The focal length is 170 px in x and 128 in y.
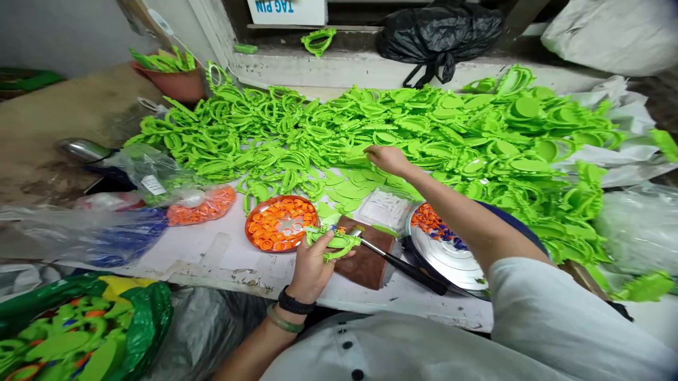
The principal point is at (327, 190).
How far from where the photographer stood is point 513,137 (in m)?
0.485

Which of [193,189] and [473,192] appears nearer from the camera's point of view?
[193,189]

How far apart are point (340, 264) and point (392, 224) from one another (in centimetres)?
18.3

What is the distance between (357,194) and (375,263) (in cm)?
22.8

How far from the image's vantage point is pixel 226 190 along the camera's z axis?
45.9 centimetres

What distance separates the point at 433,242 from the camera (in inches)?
15.91

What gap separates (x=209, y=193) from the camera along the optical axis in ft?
1.381

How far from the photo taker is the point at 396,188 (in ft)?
1.535

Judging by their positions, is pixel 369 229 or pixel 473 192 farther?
pixel 473 192

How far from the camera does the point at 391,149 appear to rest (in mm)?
372

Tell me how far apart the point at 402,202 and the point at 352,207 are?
0.138m

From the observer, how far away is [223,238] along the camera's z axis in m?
0.411

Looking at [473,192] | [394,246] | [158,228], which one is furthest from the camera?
[473,192]

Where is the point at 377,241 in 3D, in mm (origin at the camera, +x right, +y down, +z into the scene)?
(112, 152, 368)

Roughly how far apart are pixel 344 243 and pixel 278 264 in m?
0.182

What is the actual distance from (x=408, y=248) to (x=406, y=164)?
0.810 feet

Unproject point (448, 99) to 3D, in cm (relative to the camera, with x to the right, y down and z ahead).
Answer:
(38.1, -37.6, 51.7)

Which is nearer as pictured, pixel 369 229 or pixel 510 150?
pixel 369 229

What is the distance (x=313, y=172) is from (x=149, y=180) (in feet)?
1.345

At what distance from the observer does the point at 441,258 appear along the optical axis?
1.268ft

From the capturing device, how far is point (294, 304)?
0.237 meters

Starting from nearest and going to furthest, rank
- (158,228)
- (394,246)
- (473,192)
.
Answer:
(394,246) → (158,228) → (473,192)

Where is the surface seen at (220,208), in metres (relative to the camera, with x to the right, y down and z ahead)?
(-0.276, 0.061, 0.427)
